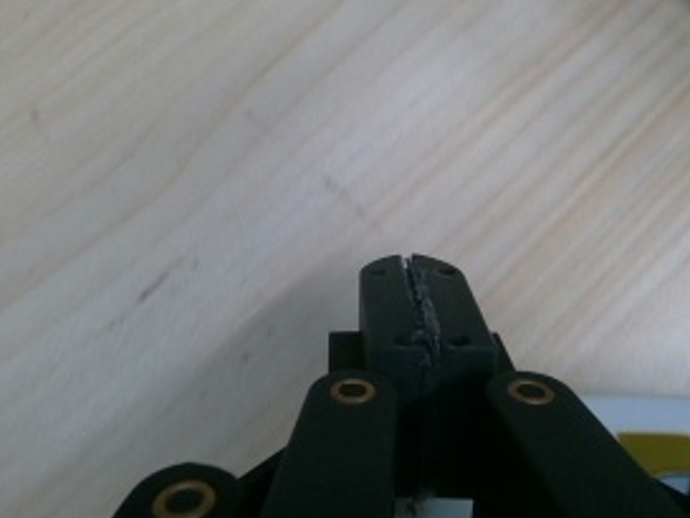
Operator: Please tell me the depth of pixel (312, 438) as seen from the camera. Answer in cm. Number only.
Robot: 6.2
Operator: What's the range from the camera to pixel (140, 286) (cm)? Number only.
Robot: 12.3
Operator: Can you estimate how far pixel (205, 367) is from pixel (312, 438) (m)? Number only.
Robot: 0.062
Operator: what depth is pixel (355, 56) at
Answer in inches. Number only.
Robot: 5.5
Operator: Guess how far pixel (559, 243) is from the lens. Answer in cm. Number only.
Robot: 12.7
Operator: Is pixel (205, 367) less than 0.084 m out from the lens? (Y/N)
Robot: N.
